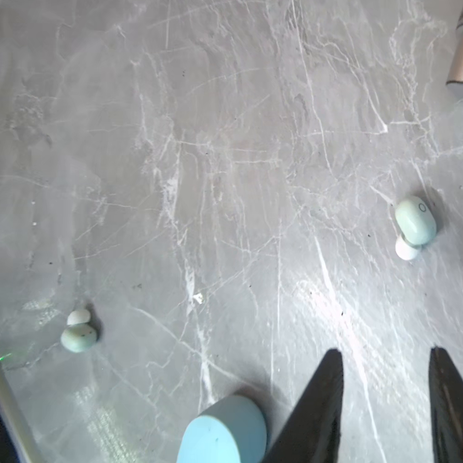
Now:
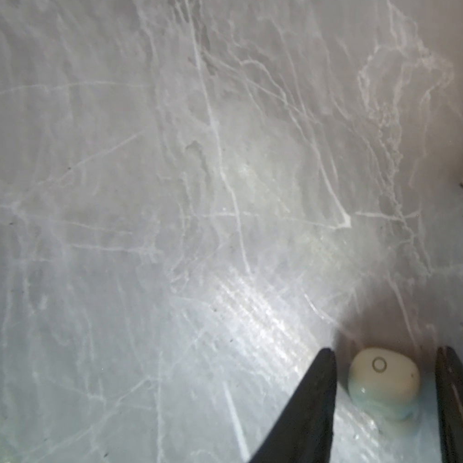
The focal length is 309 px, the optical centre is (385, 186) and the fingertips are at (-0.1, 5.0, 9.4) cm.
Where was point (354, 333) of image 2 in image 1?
[391, 199]
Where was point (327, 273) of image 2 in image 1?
[374, 162]
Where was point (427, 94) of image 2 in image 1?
[431, 44]
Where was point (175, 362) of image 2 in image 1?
[288, 225]
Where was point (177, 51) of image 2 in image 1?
[290, 45]
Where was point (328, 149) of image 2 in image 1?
[373, 86]
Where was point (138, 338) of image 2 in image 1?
[268, 213]
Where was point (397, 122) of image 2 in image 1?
[413, 63]
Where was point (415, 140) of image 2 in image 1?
[425, 72]
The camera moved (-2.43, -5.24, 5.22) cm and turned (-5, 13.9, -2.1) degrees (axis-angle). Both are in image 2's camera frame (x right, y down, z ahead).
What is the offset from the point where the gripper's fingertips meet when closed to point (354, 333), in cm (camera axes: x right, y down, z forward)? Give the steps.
Match in image 1: (391, 199)
Lens distortion: small
Without the rotation = (391, 199) rotated by (5, -13.9, 2.1) degrees = (315, 171)
Disparity in y = 171 - 333 = -162 px
Pixels from centre = 171 - 186 = -15 px
Depth = (focal length · move down - pixels from centre · move ahead) / disparity = (309 · (-5.24) - (-15) · 5.22) / (-162) = (-1619.16 - (-78.3)) / (-162) = -1540.86 / (-162) = 9.5 cm
Right of the camera ≈ -0.9 cm
Down from the camera ≈ 4.2 cm
From the fingertips = (right, down, depth) - fingertips = (-0.9, 4.2, 9.5) - (-0.1, 5.0, 9.4) = (-0.8, -0.8, 0.1) cm
Is that point where the fingertips would close? yes
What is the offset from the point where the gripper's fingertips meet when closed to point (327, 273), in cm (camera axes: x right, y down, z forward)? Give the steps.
Match in image 1: (374, 162)
Lens distortion: small
Without the rotation = (374, 162) rotated by (5, -13.9, 2.1) degrees = (298, 131)
Disparity in y = 131 - 273 = -142 px
Pixels from centre = 131 - 186 = -55 px
Depth = (focal length · move down - pixels from centre · move ahead) / disparity = (309 · (-5.24) - (-55) · 5.22) / (-142) = (-1619.16 - (-287.1)) / (-142) = -1332.06 / (-142) = 9.4 cm
Right of the camera ≈ -1.7 cm
Down from the camera ≈ 2.5 cm
From the fingertips = (right, down, depth) - fingertips = (-1.7, 2.5, 9.4) - (-0.1, 5.0, 9.4) = (-1.6, -2.5, 0.0) cm
Is that point where the fingertips would close? no
